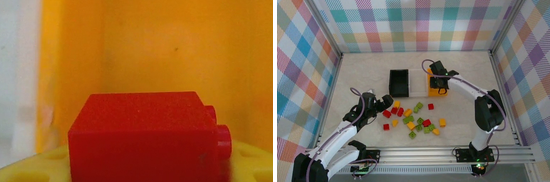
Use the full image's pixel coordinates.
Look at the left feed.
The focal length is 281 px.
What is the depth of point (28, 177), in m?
0.067
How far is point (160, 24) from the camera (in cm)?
18.9
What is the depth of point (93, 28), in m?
0.163
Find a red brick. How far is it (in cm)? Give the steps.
Position in the image: (142, 153)
Edges: (69, 156), (229, 156)
Apparent size = 229 - 69 = 160 px
Actual size ≈ 4.1 cm
Distance from the camera = focal length · actual size / apparent size = 281 · 4.1 / 160 = 7.2 cm
